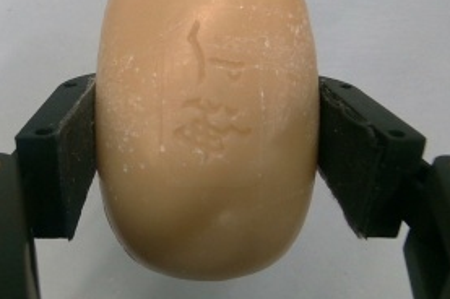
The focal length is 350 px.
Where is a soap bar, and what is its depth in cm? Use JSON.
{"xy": [207, 75], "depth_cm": 8.1}
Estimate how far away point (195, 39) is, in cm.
8.3
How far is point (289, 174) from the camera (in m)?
0.09
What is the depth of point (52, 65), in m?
0.18
